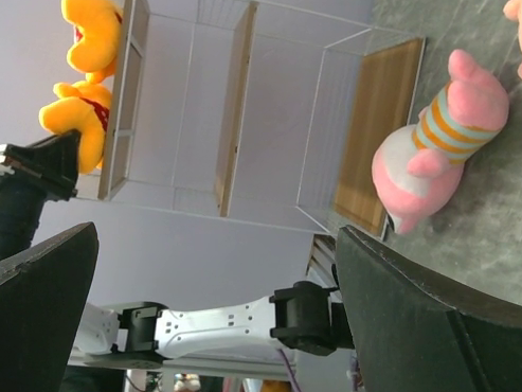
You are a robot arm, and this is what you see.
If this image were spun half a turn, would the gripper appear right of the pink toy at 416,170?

Yes.

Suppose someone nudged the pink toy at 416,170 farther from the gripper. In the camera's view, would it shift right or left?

Right.

